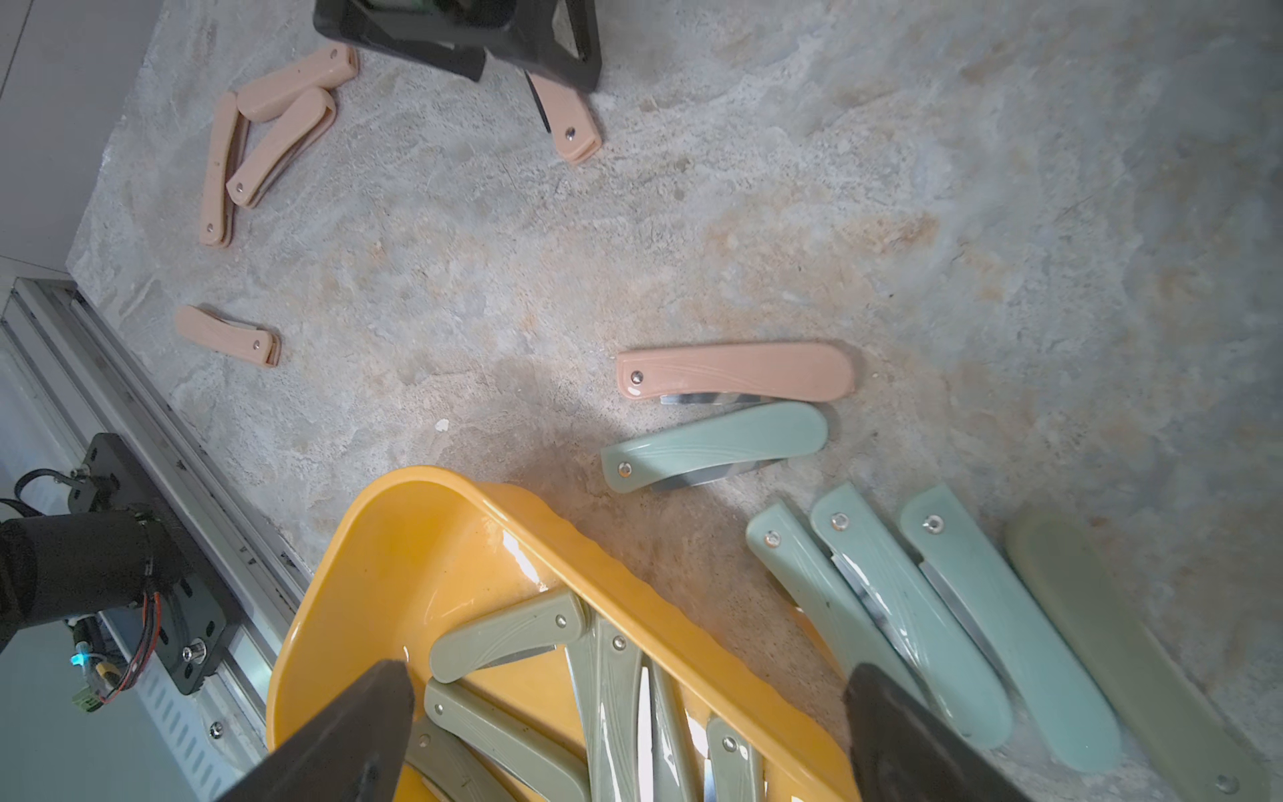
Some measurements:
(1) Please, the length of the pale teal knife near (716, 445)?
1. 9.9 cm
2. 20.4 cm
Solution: 1.
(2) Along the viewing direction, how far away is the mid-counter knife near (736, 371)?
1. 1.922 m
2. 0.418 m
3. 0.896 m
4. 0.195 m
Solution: 4.
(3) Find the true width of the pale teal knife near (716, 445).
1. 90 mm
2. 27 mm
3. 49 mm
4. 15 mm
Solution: 2.
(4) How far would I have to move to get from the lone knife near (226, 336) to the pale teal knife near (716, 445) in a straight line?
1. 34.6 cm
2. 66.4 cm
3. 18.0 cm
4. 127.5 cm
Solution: 1.
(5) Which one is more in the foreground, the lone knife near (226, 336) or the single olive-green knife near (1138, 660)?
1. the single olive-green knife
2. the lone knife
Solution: 1.
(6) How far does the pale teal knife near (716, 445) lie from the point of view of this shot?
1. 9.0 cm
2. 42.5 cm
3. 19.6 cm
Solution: 3.
